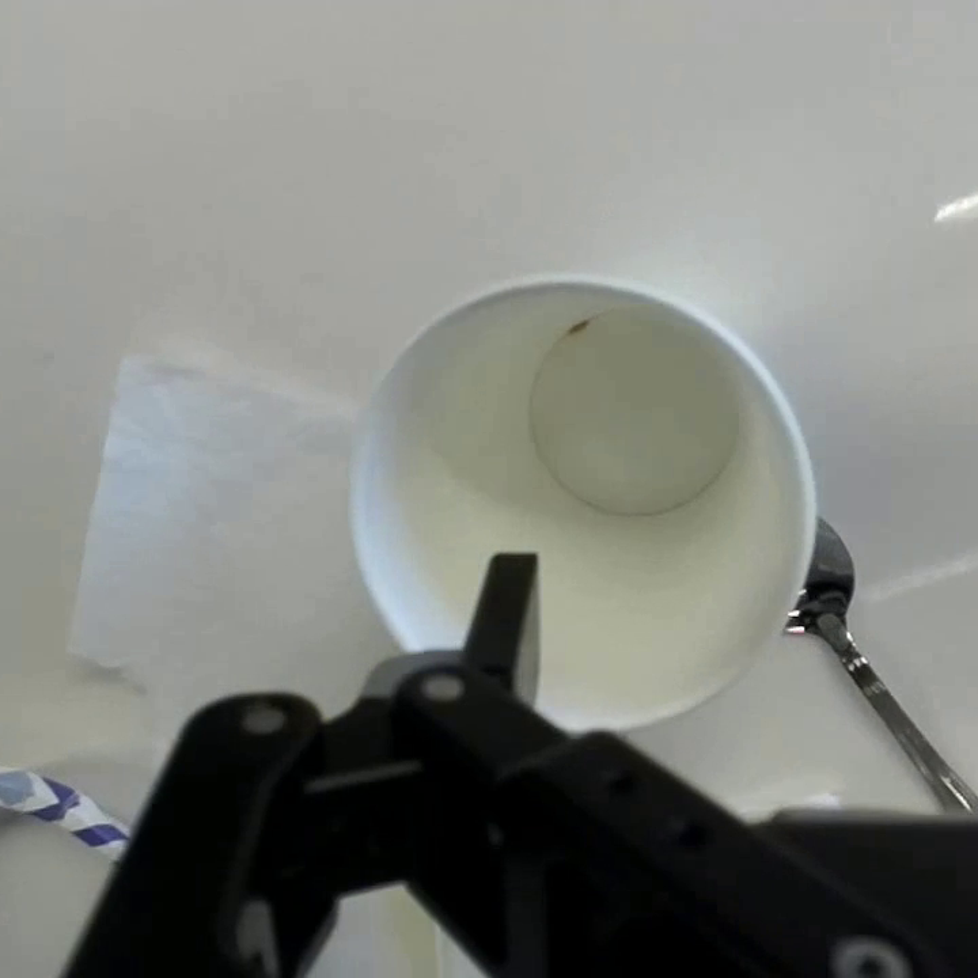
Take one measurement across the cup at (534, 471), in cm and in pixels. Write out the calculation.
True size ≈ 9.1 cm
Opposite edges: (377, 393), (793, 601)
Size in pixels = sqrt((793 - 377)^2 + (601 - 393)^2) = 465 px
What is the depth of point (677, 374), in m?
0.29
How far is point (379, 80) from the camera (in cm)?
28.1
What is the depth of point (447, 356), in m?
0.21
